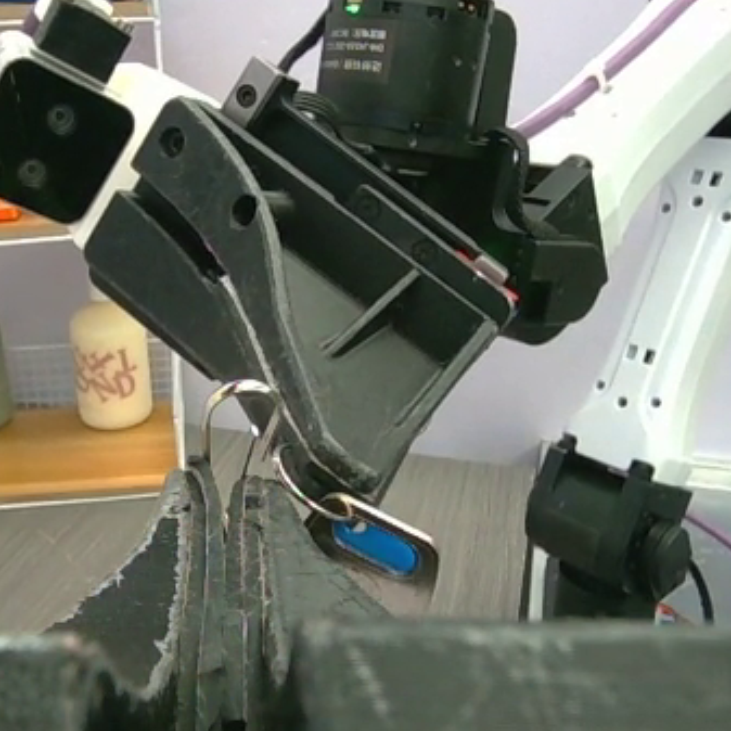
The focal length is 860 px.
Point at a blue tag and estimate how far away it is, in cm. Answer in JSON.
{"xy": [374, 545], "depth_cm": 14.5}
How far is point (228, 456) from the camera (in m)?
0.86
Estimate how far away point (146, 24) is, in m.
0.73
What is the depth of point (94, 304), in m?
0.86
